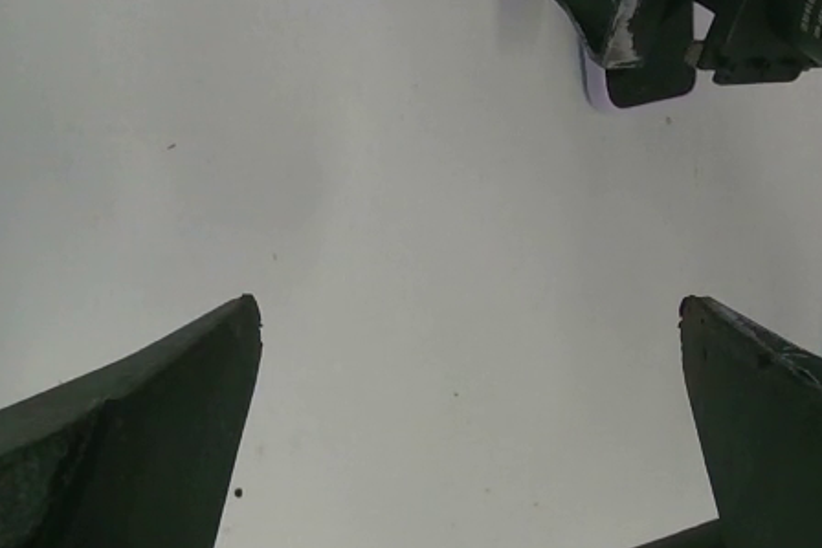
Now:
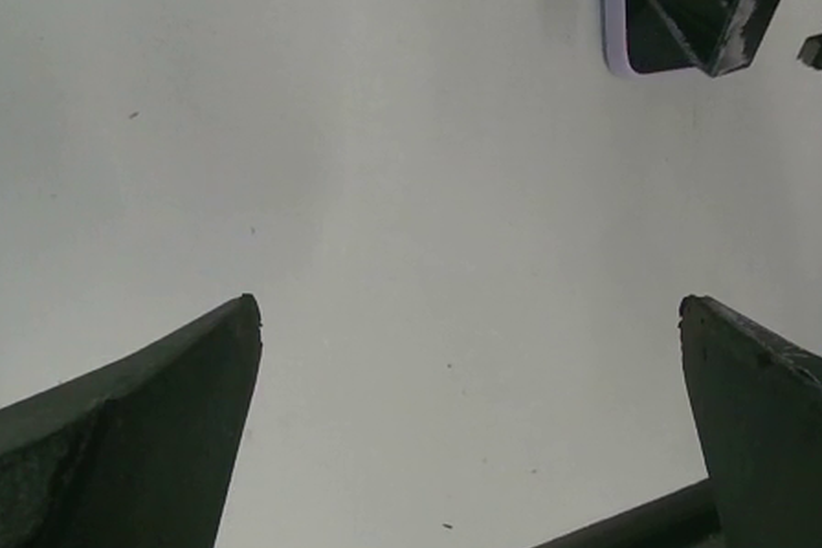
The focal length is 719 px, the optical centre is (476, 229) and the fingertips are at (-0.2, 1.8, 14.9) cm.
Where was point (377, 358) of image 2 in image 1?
[382, 380]
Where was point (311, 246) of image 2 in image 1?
[319, 268]
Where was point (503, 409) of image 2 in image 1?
[506, 439]
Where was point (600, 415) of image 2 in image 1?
[604, 449]
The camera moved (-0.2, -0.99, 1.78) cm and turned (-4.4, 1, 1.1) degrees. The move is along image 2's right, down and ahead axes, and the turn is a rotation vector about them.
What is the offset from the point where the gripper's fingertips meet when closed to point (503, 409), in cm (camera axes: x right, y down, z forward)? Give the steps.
In image 1: (506, 439)
Lens distortion: small
With the camera's turn undone = (506, 439) rotated by (4.4, -1, -1.1) degrees = (496, 380)
Parallax in y = 380 − 409 = -29 px
Pixels from centre = 380 − 229 = 151 px
Depth = (focal length × move down − pixels from centre × move ahead) ÷ parallax = (719 × (-0.99) − 151 × 1.78) ÷ (-29) = (-711.81 − 268.78) ÷ (-29) = -980.59 ÷ (-29) = 33.8 cm
Right of the camera = (x − centre x) × depth ÷ focal length = (503 − 476) × 33.8 ÷ 719 = 1.3 cm
Down from the camera = (y − centre y) × depth ÷ focal length = (409 − 229) × 33.8 ÷ 719 = 8.5 cm
From the fingertips = (right, down, depth) − fingertips = (1.3, 8.5, 33.8) − (-0.2, 1.8, 14.9) = (1.5, 6.7, 18.9) cm
Is that point where the fingertips would close? no
